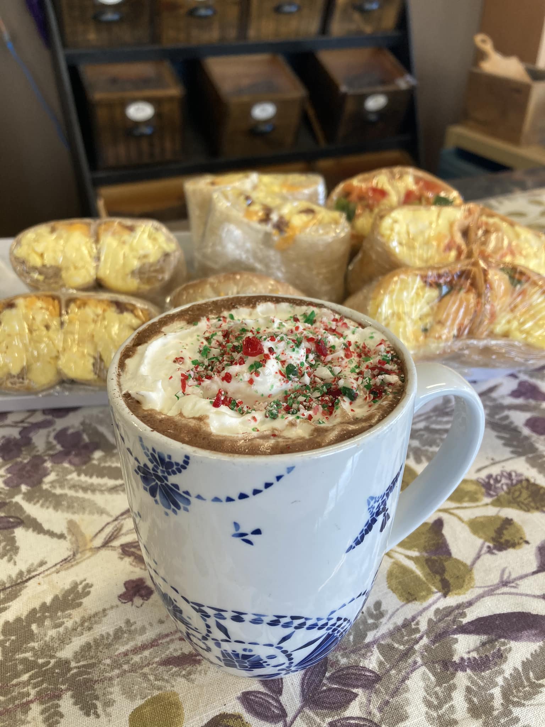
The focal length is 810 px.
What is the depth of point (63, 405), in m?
0.373
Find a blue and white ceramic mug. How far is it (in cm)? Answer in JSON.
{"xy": [285, 523], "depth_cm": 22.3}
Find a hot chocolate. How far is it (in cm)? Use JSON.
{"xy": [259, 376], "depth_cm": 24.8}
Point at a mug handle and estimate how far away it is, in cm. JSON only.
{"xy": [447, 452], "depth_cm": 27.3}
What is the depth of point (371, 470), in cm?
22.7
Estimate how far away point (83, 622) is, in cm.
27.6
